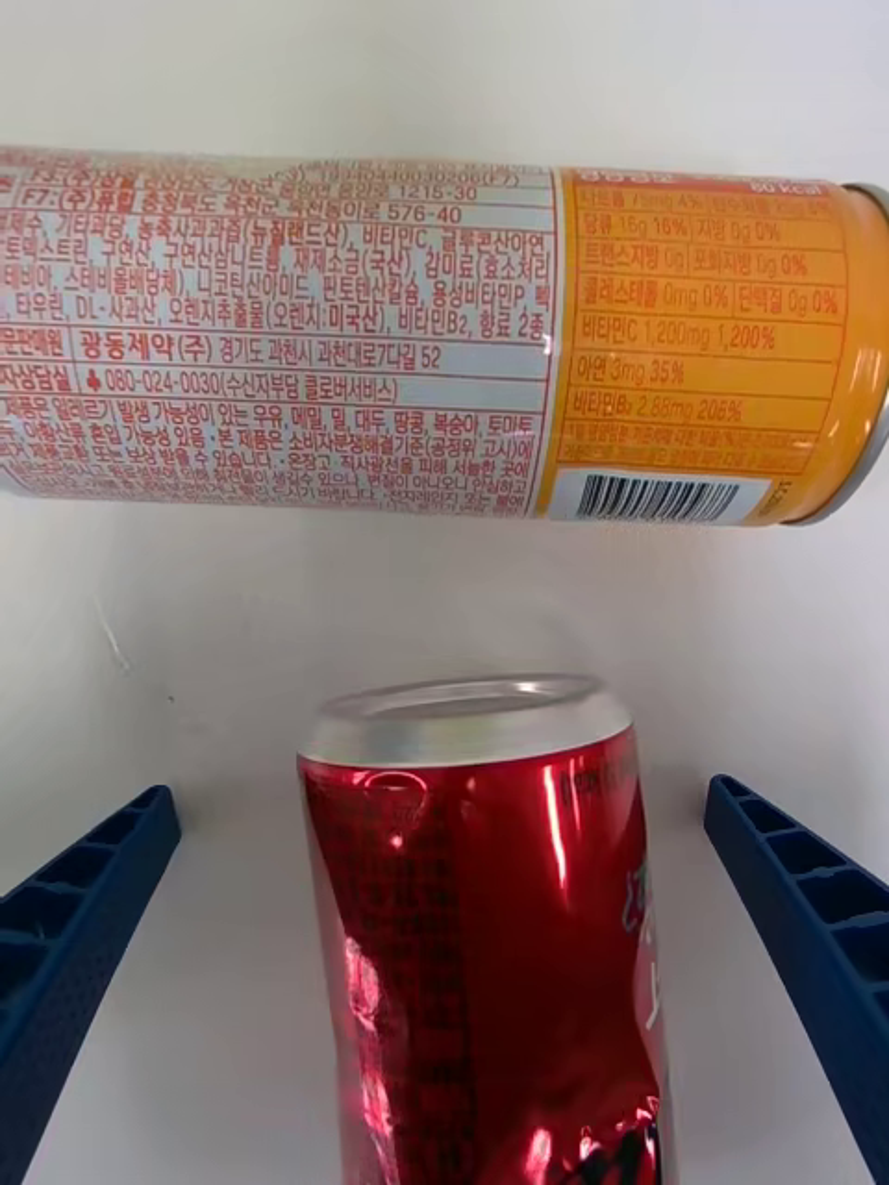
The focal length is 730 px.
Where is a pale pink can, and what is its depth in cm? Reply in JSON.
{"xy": [276, 334], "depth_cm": 9.1}
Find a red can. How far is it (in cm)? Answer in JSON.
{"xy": [493, 926], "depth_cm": 9.1}
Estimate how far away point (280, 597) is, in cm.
14.3
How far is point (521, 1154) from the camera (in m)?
0.091
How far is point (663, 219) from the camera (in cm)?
9.2
